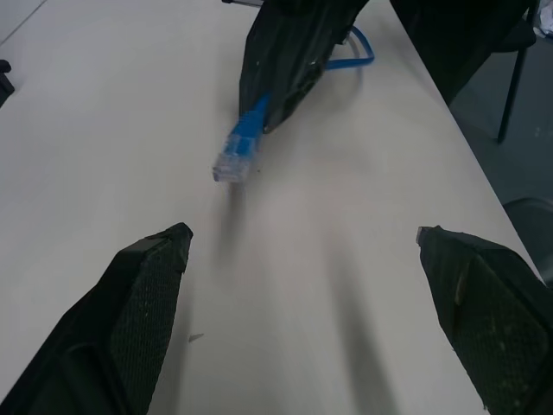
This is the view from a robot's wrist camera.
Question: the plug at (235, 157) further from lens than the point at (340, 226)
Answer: no

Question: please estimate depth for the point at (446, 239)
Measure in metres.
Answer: 0.085 metres

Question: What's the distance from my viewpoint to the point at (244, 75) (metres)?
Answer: 0.147 metres

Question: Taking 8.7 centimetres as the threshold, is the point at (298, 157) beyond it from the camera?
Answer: yes

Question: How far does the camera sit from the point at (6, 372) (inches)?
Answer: 5.5 inches

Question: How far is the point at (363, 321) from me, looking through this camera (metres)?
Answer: 0.148 metres

